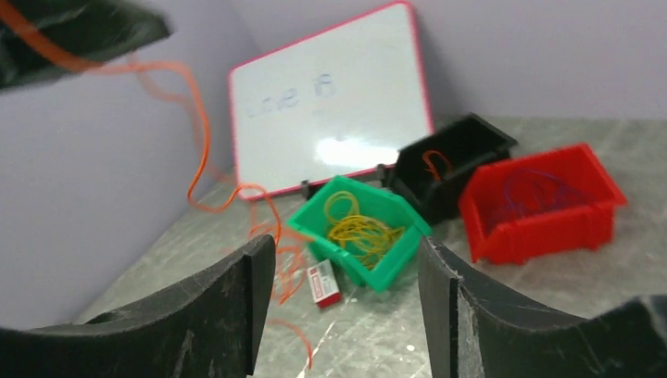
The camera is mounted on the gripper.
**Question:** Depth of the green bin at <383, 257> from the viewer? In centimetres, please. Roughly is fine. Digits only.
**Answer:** 54

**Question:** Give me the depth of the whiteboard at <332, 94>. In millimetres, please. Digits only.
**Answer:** 765

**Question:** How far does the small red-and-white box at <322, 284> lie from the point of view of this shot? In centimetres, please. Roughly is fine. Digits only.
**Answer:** 58

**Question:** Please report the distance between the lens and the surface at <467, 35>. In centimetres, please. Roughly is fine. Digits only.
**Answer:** 69

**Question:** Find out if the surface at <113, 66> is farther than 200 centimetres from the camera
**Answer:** nope

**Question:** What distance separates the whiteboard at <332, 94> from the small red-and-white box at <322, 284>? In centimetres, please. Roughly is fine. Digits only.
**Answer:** 37

